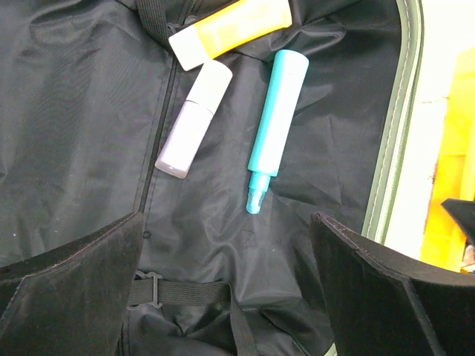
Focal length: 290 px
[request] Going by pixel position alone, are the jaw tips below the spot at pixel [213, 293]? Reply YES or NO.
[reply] NO
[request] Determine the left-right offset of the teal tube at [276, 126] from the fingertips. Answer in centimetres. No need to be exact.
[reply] right 5
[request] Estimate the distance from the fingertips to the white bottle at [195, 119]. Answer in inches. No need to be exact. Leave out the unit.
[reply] 6
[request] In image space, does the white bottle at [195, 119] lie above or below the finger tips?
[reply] above
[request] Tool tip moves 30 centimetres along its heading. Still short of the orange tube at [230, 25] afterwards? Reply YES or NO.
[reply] NO
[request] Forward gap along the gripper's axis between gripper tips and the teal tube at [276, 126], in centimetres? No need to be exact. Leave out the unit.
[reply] 16
